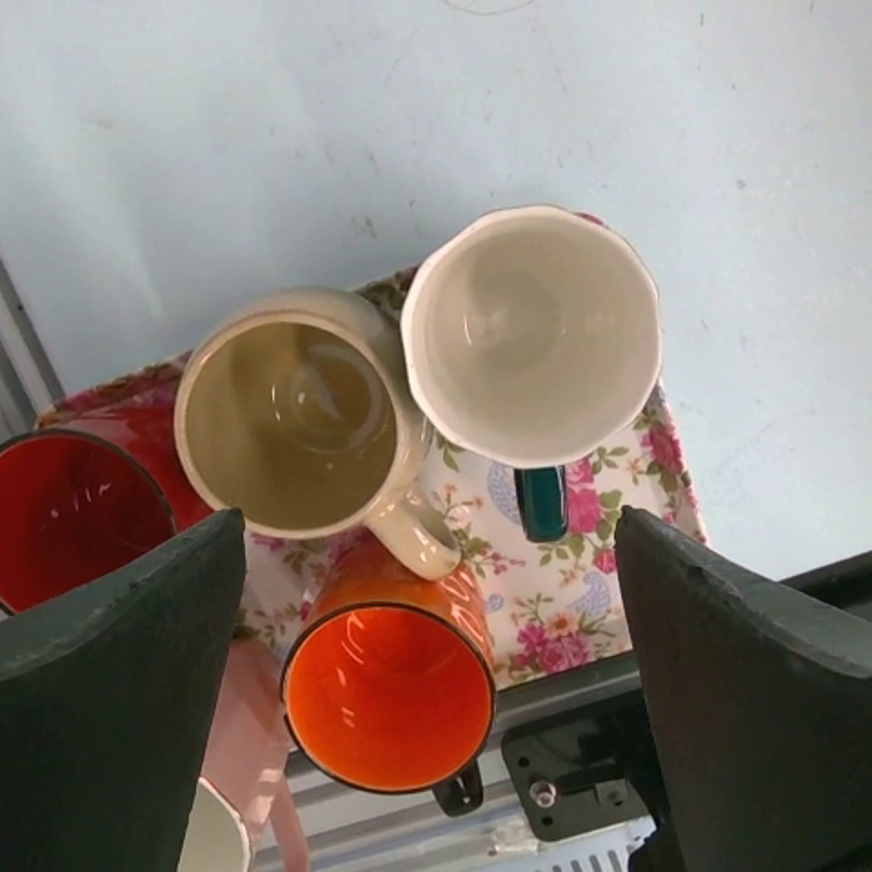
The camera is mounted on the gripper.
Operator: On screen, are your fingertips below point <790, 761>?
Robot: No
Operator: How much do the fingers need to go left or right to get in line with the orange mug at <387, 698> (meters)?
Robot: 0.022 m to the left
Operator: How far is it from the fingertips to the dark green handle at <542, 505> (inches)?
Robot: ~4.4 in
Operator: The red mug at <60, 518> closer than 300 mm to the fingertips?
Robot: Yes
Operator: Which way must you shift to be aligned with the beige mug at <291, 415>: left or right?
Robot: Left
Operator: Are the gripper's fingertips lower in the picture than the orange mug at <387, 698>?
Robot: No
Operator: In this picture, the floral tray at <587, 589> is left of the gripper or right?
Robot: Right
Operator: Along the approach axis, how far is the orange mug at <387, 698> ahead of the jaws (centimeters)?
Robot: ~3.9 cm
